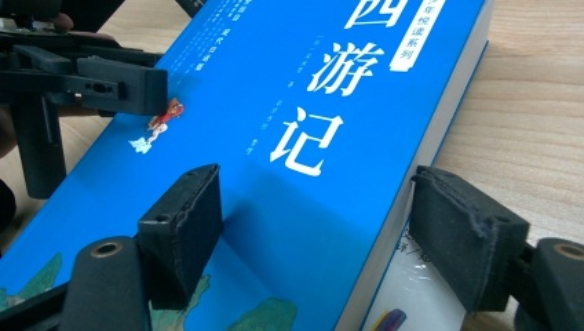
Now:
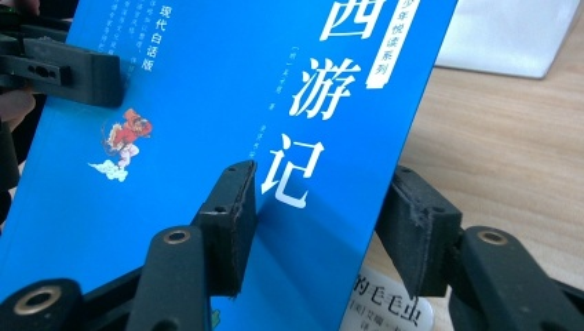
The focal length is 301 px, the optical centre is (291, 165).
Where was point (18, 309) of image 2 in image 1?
on the gripper
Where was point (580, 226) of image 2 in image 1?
out of view
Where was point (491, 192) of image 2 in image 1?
[547, 73]
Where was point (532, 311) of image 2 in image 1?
on the gripper
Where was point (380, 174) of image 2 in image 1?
moved
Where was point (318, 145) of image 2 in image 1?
moved
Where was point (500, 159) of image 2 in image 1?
[557, 33]
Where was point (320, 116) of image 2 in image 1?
moved
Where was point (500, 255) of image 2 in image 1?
on the gripper
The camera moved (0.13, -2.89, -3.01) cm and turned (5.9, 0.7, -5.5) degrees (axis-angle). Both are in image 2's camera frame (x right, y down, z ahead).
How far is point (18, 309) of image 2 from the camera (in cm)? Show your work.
In image 1: it moves with the camera, so can't triangulate
Estimated depth: about 4.8 cm
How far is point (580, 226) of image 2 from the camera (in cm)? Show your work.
In image 1: out of view, so can't triangulate
Estimated depth: about 13.3 cm
